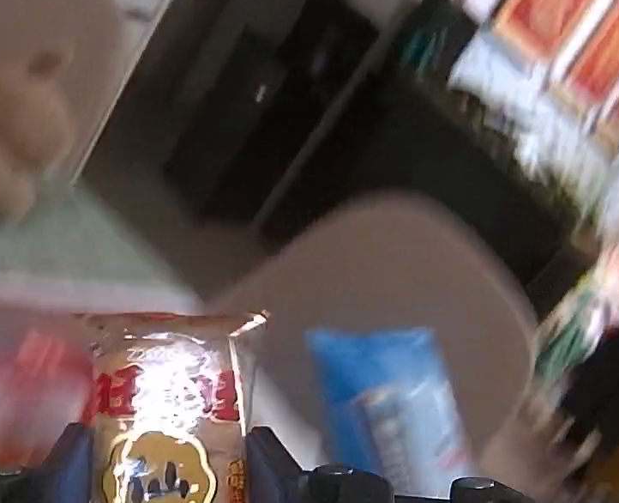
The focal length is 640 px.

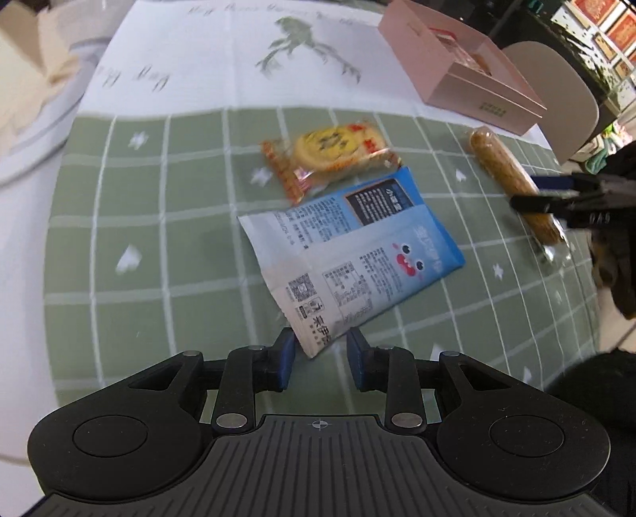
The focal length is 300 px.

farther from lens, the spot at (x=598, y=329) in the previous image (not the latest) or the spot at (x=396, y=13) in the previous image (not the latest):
The spot at (x=598, y=329) in the previous image (not the latest).
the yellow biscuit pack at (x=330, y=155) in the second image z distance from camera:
0.6 ft.
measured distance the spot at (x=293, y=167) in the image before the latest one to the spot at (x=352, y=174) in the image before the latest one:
0.8 ft.
